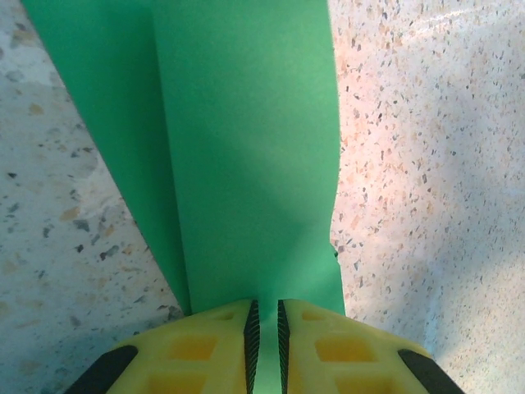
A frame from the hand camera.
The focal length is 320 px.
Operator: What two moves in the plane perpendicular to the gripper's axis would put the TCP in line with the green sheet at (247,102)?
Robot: 0.2 inches left, 2.3 inches up.
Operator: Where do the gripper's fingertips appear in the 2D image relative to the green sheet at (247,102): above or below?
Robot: Below.
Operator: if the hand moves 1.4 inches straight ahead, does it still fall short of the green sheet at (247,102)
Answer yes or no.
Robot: No.
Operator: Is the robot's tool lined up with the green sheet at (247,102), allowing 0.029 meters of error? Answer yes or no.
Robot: No.
